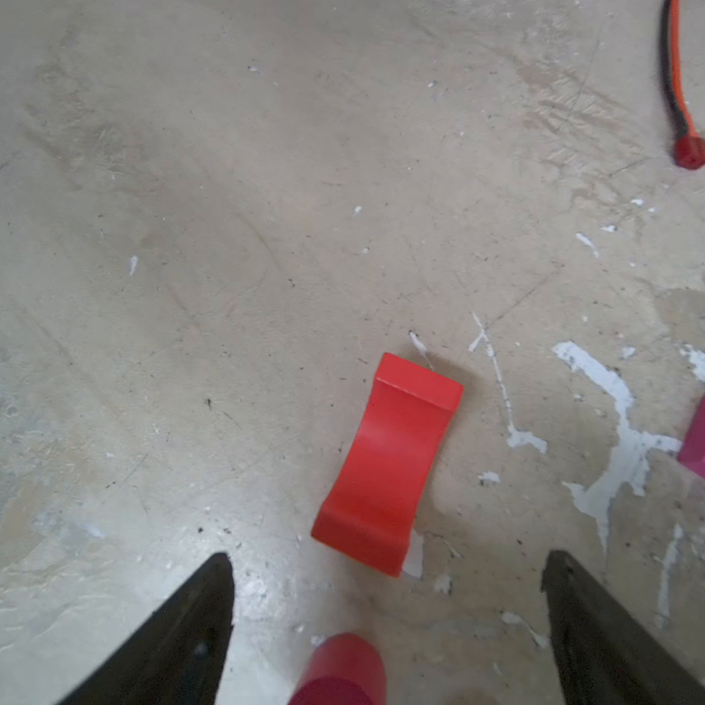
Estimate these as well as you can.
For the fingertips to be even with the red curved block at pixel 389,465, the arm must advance 4.9 cm.
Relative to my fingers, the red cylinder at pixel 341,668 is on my left.
